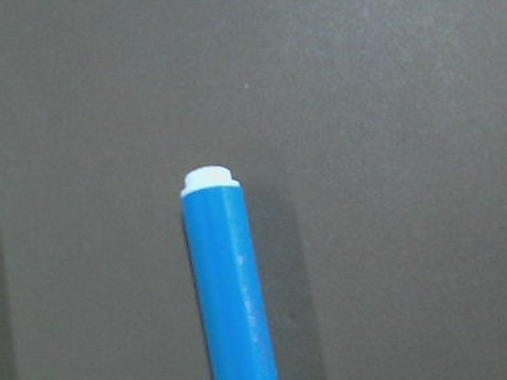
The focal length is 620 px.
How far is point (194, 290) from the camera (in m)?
0.166
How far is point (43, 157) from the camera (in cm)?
17.2
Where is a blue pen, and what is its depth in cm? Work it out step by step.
Position in the image: (211, 196)
Endpoints: (214, 379), (275, 367)
Apparent size = sqrt((275 - 214)^2 + (379 - 367)^2) = 62 px
Real size ≈ 1.5 cm
Depth = focal length * real size / apparent size = 620 * 1.5 / 62 = 15.0 cm
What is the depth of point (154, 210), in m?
0.169
